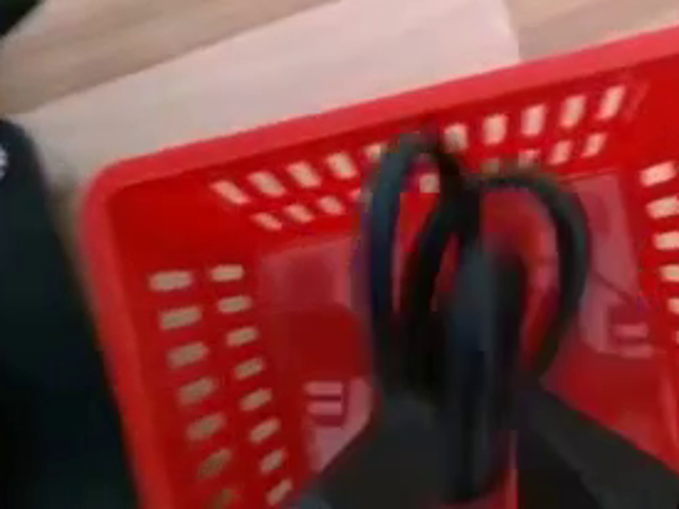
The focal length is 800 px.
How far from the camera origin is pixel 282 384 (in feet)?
0.621

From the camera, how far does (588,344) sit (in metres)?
0.179

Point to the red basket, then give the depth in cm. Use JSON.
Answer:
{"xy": [230, 334], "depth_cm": 17.3}

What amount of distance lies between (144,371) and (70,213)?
0.069 meters

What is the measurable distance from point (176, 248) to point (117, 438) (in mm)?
47

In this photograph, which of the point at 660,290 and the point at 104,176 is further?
the point at 660,290

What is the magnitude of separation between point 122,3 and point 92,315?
0.073 m

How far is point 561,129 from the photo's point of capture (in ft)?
0.486

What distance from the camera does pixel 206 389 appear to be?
160 millimetres

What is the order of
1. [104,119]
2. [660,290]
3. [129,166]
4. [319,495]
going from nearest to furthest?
[319,495], [129,166], [660,290], [104,119]

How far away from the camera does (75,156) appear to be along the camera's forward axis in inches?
7.69

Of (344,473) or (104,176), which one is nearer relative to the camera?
(344,473)

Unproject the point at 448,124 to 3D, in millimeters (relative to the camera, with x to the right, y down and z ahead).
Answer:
(18, -22, 134)

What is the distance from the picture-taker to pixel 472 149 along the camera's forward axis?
0.473 ft

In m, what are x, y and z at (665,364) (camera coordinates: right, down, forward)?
(0.074, 0.025, 0.176)

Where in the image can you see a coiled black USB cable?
(462,295)

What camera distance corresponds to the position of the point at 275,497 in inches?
6.94

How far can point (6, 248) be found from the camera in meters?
0.175
